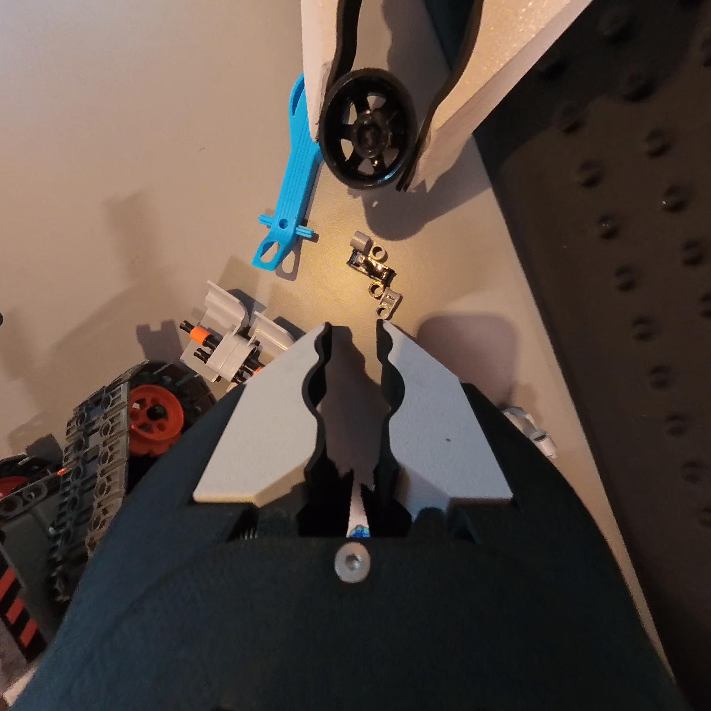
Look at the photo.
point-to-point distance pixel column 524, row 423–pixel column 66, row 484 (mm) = 200
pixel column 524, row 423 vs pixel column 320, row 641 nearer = pixel column 320, row 641
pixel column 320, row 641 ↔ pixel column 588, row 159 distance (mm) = 166
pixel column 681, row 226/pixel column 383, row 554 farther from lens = pixel column 681, row 226
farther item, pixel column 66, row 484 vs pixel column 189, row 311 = pixel column 189, row 311
